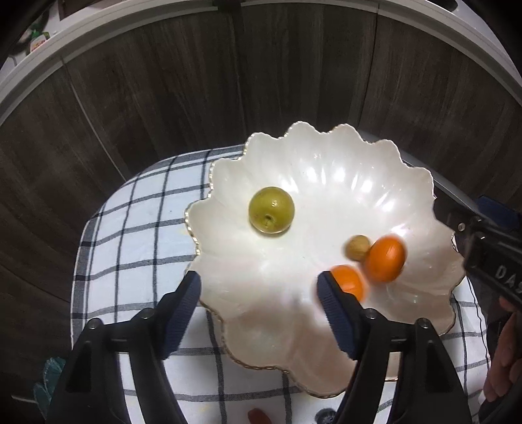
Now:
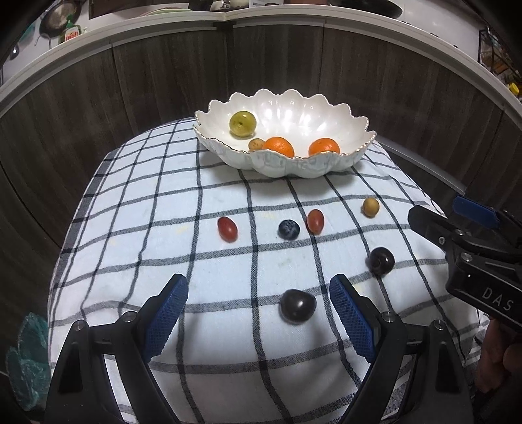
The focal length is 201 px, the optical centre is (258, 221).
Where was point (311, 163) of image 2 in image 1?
hidden
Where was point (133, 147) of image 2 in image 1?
[111, 221]
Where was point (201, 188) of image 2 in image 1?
[216, 352]
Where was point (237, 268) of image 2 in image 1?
out of view
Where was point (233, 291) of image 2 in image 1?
out of view
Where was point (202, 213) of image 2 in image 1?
[226, 394]
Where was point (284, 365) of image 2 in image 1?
out of view
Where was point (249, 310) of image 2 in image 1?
out of view
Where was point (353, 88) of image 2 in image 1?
[412, 106]
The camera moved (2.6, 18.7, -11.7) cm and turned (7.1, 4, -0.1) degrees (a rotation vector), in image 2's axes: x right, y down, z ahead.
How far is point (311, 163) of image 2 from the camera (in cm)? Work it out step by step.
Match in image 1: hidden, so can't triangulate
Depth by eye ≈ 20.5 cm
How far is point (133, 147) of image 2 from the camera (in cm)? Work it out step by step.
Match in image 1: (111, 221)
Lens distortion: too large to triangulate
Depth by eye ≈ 34.5 cm
